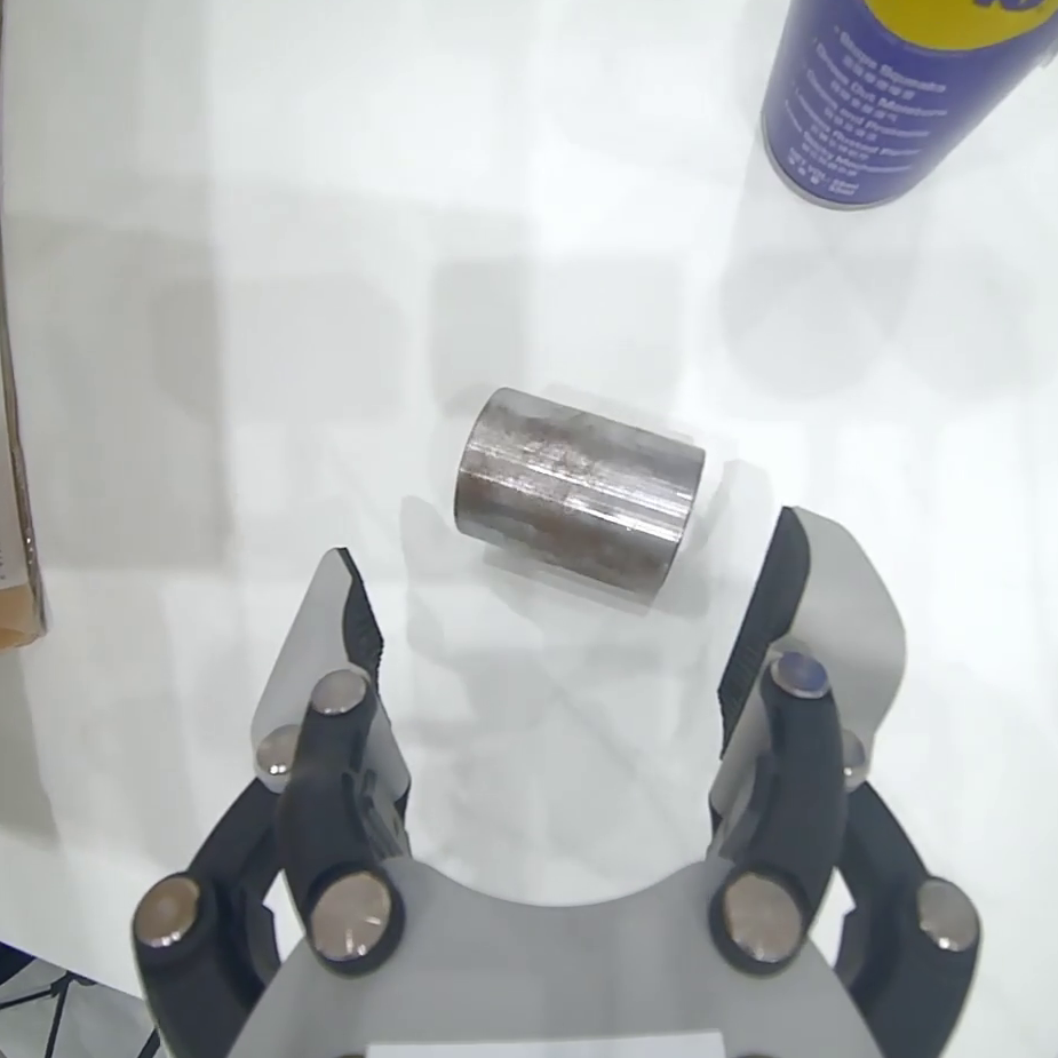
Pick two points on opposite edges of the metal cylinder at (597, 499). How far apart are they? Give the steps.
True span ≈ 5.1 cm
Edges: (462, 452), (685, 530)
Apparent span = √((685 − 462)² + (530 − 452)²) = 236 px
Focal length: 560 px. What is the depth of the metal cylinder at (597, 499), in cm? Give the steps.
Distance = focal length × true span / apparent span = 560 × 5.1 / 236 = 12.1 cm
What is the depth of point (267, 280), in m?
0.157
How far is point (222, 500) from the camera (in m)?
0.171
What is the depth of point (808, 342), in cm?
13.7
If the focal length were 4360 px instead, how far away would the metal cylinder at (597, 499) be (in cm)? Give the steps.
Distance = focal length × true span / apparent span = 4360 × 5.1 / 236 = 94.2 cm
